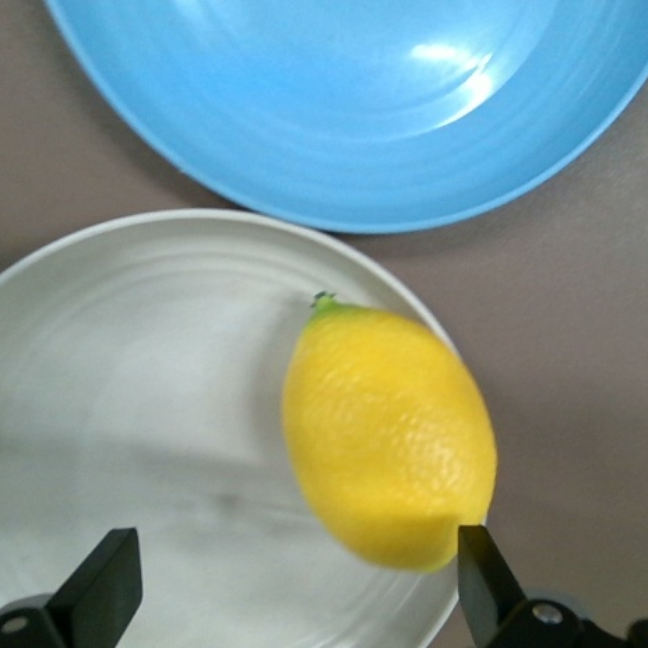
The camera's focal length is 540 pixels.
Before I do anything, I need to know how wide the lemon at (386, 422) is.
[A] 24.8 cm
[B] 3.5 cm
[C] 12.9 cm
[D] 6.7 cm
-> D
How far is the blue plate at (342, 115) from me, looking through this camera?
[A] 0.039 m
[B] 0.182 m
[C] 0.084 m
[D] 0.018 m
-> B
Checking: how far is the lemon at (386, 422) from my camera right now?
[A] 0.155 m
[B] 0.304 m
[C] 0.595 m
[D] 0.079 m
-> A
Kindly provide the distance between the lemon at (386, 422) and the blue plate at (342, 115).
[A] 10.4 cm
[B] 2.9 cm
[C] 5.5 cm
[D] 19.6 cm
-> A
